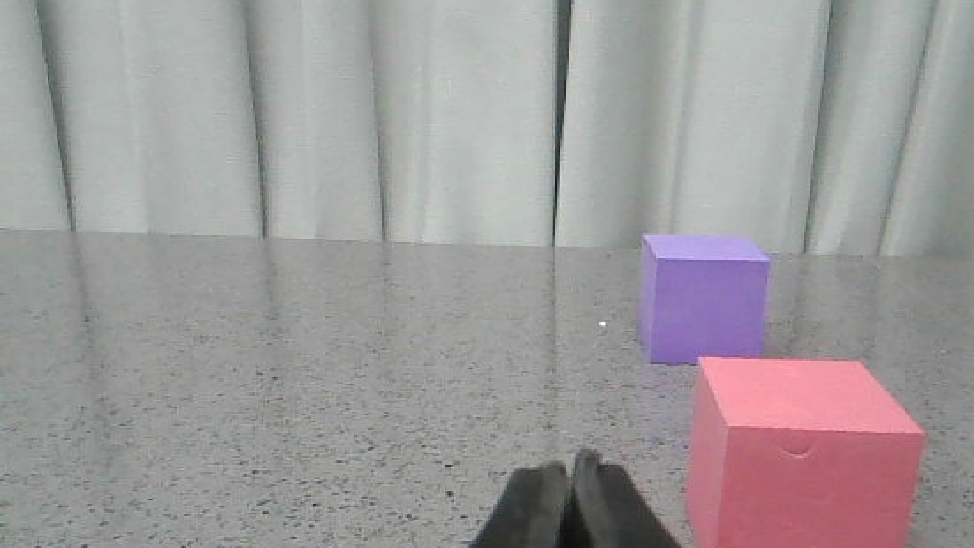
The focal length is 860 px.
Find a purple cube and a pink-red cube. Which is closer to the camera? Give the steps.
Purple cube: at (704, 283), depth ≈ 45.9 cm
Pink-red cube: at (803, 472), depth ≈ 26.4 cm
Compare the depths: 26.4 < 45.9
Answer: pink-red cube
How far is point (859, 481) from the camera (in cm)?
26.4
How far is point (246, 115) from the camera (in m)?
0.694
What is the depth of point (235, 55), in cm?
67.7
